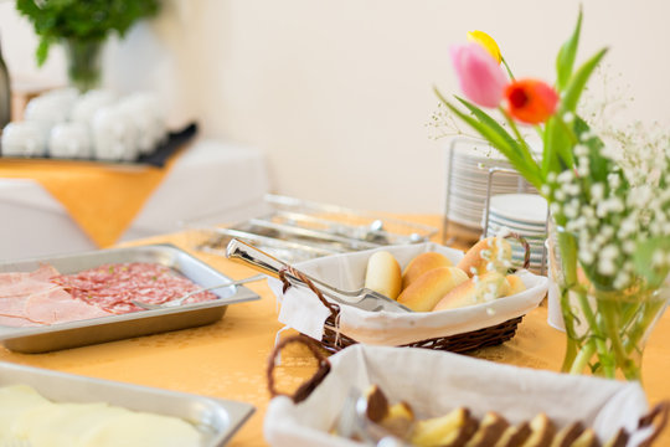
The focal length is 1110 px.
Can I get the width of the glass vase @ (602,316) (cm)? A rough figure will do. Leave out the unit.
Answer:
12
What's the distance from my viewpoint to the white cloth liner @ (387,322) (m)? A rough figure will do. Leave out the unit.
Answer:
1.23
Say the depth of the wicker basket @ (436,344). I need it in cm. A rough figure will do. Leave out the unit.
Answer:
129
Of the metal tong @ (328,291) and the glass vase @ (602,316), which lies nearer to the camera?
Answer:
glass vase
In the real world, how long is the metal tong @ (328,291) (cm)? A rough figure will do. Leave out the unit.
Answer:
23
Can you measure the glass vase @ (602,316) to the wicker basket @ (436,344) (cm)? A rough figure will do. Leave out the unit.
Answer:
22
